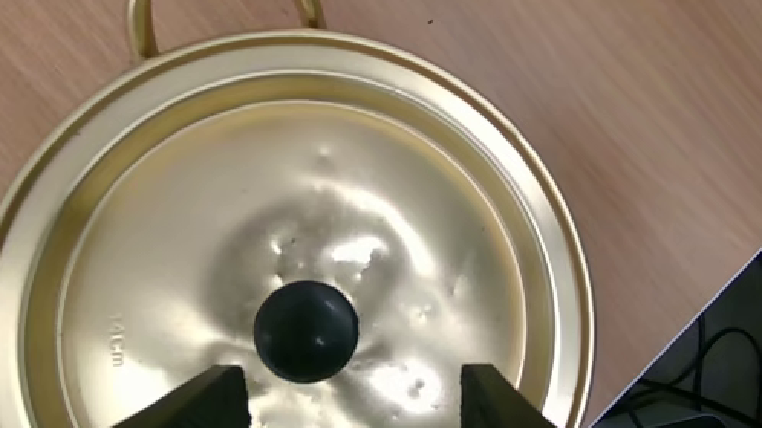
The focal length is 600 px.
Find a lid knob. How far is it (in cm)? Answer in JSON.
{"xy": [306, 330], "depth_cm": 15.4}
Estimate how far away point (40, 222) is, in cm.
15.5
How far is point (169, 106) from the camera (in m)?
0.164
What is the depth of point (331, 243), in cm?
17.0
